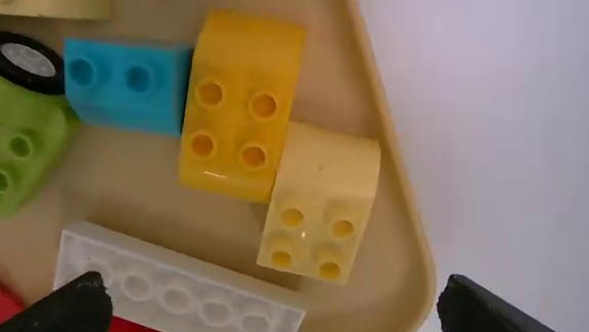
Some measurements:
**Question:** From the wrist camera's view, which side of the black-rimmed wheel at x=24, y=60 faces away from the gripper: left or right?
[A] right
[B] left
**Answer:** B

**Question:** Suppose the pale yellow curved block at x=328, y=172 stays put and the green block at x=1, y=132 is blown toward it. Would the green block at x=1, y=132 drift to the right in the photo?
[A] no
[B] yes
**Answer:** B

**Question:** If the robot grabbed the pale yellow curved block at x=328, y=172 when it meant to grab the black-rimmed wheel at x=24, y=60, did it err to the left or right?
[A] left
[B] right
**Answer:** B

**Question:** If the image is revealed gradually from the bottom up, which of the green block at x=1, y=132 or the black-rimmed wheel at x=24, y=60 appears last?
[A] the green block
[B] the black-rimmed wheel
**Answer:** B

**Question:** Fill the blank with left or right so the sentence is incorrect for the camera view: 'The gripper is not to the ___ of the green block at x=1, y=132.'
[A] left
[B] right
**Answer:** B

